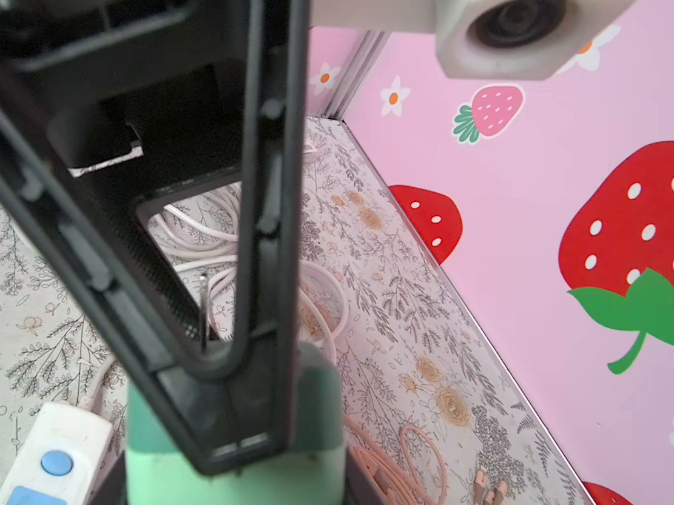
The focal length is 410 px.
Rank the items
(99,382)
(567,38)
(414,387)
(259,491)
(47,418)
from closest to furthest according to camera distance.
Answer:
(259,491), (567,38), (47,418), (99,382), (414,387)

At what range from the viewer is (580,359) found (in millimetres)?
557

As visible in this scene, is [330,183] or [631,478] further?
[330,183]

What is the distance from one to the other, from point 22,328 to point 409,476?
0.369 m

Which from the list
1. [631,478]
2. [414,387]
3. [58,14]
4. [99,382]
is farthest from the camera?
[631,478]

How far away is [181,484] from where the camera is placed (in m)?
0.069

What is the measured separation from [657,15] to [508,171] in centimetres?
19.2

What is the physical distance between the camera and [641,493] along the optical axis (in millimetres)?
521

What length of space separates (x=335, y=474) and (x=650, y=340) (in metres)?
0.535

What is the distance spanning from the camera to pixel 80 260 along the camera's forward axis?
52mm

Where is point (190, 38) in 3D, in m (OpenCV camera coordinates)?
(-0.022, -0.031, 0.058)

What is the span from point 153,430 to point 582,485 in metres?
0.614

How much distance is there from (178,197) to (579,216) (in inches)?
21.35

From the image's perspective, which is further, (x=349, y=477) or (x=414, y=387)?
(x=414, y=387)

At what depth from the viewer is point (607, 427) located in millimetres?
541

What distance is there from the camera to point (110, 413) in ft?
0.966

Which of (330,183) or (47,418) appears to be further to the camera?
(330,183)

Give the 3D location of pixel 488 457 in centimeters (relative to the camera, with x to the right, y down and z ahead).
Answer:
(14.7, 19.8, 48.1)

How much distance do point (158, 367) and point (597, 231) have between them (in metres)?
0.576

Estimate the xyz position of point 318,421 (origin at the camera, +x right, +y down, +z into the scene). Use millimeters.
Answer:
(-4, 29, 77)

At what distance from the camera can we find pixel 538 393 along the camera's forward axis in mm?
590

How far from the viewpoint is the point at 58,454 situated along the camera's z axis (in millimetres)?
235

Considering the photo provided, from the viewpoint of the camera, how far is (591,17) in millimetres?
106
